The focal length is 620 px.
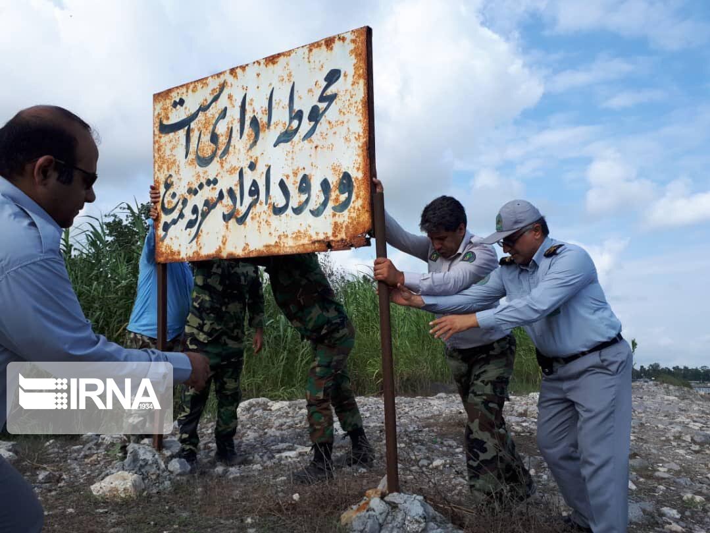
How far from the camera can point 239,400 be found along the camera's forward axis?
14.6 feet

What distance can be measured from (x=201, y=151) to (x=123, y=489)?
2.26 m

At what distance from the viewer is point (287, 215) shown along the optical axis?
3578 millimetres

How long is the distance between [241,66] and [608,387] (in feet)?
9.47

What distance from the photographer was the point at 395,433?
3178 mm

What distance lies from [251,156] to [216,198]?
436 millimetres

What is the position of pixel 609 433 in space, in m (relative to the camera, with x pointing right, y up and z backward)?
(1.25, -0.82, -3.06)

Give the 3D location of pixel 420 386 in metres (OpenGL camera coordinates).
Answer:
(0.91, -1.68, -8.73)

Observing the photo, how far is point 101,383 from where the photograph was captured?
7.44ft

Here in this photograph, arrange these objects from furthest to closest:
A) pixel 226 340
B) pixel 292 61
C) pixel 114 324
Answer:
1. pixel 114 324
2. pixel 226 340
3. pixel 292 61

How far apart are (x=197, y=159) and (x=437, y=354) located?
18.0 feet

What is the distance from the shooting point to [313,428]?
396 centimetres

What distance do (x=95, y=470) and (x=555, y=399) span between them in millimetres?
3572

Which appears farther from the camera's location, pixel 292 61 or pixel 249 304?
pixel 249 304

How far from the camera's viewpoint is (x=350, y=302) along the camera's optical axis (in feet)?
31.1

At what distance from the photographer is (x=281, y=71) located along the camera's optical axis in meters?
3.72

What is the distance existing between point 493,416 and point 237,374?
6.23 feet

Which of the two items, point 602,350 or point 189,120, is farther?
point 189,120

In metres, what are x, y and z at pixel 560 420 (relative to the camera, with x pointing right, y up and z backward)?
(1.10, -0.82, -3.32)

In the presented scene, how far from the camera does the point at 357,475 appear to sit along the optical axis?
13.1 ft

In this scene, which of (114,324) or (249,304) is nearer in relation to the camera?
(249,304)

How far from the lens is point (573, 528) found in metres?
3.36

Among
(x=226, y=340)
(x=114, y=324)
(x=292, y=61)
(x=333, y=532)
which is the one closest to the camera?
(x=333, y=532)
